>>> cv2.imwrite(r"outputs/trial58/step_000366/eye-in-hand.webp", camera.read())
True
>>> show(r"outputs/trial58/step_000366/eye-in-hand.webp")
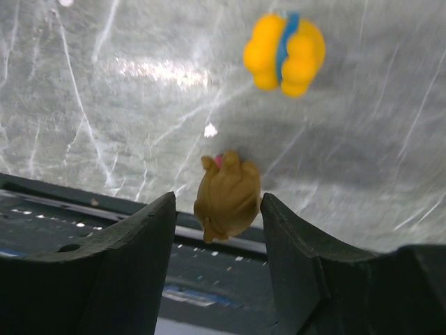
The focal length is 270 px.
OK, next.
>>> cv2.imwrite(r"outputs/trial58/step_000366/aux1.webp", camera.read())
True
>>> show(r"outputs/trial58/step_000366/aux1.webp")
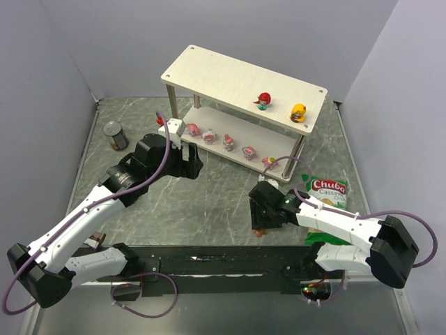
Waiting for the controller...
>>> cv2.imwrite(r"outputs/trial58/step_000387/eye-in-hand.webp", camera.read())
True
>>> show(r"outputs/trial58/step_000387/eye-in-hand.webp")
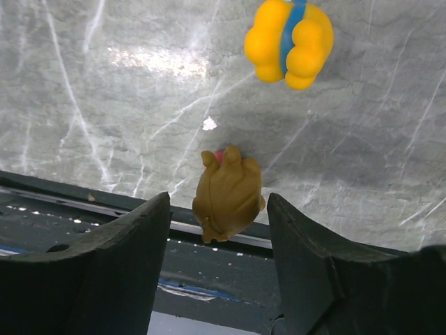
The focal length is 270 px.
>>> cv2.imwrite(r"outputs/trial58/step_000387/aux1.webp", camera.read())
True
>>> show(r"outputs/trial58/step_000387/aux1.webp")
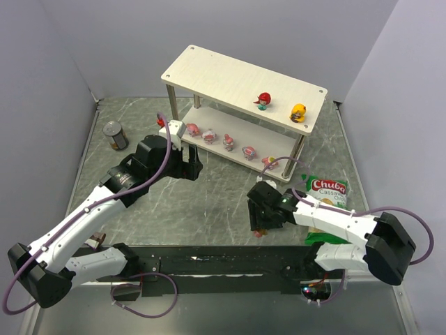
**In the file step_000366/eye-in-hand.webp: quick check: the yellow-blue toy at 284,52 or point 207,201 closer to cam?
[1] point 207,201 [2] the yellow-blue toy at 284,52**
[2]

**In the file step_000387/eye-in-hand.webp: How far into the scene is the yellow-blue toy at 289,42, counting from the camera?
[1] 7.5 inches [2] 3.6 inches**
[2]

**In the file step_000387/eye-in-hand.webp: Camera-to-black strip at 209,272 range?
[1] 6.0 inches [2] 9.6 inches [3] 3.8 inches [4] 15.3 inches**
[2]

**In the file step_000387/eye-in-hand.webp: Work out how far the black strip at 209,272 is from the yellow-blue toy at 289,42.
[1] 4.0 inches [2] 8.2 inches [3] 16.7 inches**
[2]

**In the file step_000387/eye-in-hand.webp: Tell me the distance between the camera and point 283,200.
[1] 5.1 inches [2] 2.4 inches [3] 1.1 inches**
[1]

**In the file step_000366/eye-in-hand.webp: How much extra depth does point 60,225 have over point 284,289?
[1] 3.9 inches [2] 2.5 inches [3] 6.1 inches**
[3]

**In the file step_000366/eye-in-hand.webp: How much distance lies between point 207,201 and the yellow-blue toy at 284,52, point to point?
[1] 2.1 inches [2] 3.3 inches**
[2]

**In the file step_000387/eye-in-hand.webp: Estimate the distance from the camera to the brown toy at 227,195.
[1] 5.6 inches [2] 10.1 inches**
[1]

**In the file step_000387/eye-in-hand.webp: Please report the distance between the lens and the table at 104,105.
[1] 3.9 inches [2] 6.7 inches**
[2]

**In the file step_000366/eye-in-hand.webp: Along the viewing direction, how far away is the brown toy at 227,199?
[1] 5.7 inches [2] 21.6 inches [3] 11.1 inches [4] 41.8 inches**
[1]

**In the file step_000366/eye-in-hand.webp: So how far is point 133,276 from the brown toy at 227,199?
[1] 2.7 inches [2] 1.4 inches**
[1]

